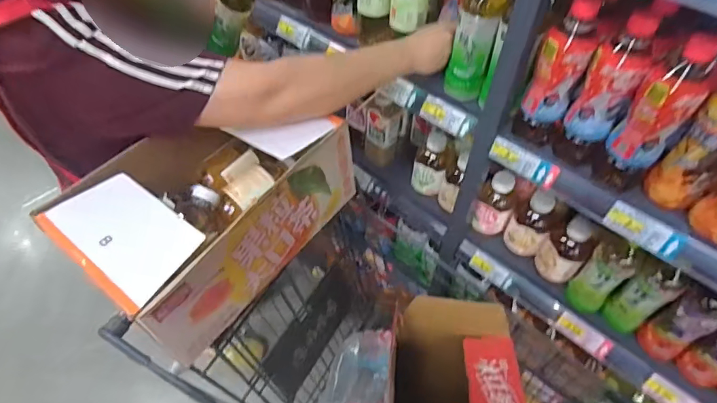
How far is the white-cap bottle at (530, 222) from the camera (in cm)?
83.8
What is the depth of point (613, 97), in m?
0.547
